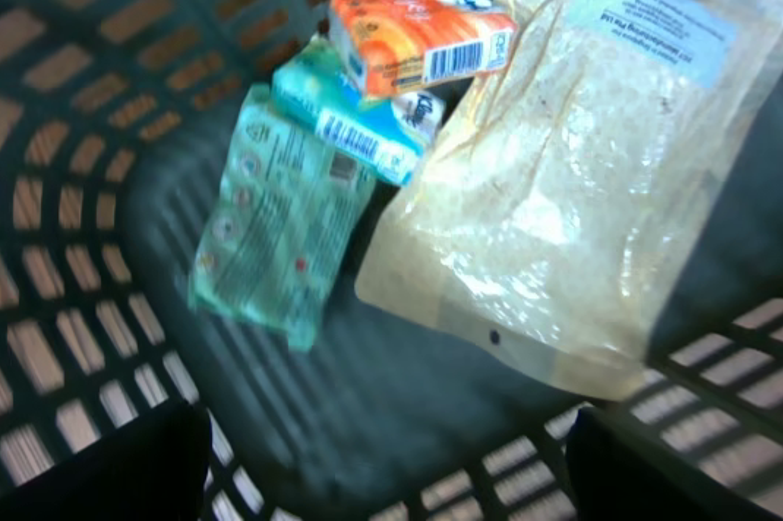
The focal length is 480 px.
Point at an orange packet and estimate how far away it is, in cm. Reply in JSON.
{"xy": [416, 40], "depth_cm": 20.4}
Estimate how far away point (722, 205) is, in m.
0.252
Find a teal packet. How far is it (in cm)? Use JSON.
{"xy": [296, 189], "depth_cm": 24.2}
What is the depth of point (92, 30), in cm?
16.5
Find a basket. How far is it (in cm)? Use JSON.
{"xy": [81, 88], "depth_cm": 18.6}
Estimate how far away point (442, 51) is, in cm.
20.8
